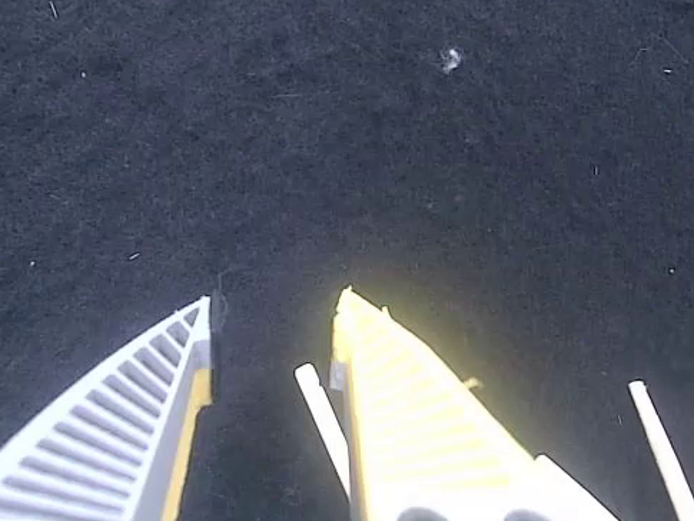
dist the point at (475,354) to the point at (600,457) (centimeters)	5.2
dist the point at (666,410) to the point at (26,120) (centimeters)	22.3
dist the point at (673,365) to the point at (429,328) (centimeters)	9.2
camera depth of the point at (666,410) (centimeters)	23.2
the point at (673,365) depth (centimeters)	23.8
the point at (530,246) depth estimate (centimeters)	22.8
